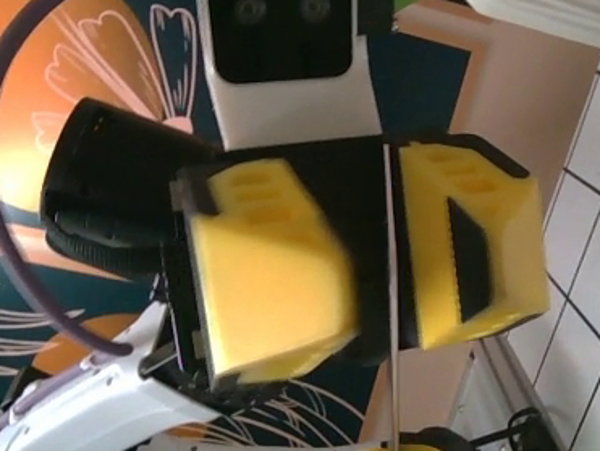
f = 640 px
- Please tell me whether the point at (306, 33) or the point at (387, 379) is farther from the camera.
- the point at (387, 379)
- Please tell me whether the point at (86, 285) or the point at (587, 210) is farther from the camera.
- the point at (86, 285)
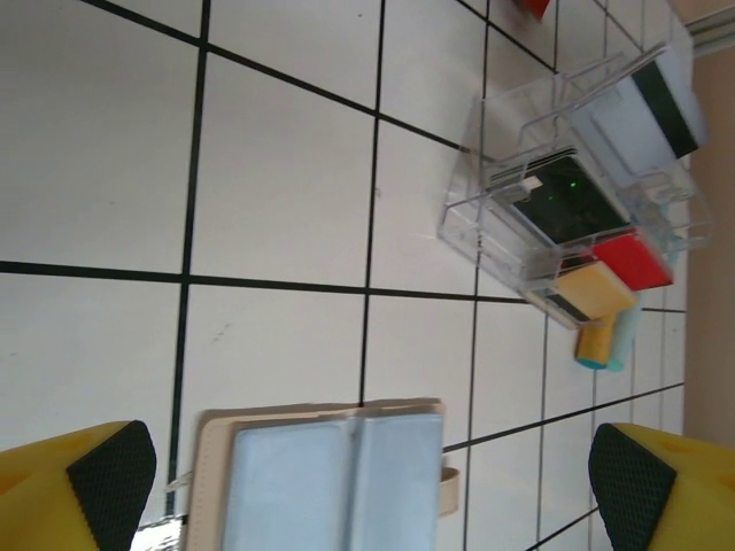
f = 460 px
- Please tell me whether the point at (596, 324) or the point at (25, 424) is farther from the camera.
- the point at (596, 324)
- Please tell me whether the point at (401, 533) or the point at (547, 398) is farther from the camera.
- the point at (547, 398)
